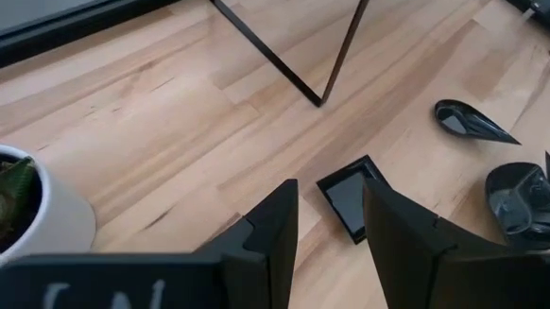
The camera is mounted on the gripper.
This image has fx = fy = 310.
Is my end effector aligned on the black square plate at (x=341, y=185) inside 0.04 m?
nope
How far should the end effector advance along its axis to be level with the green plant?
0.053 m
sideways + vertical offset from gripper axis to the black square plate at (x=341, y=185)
right 0.023 m, down 0.077 m
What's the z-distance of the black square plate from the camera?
0.278 m
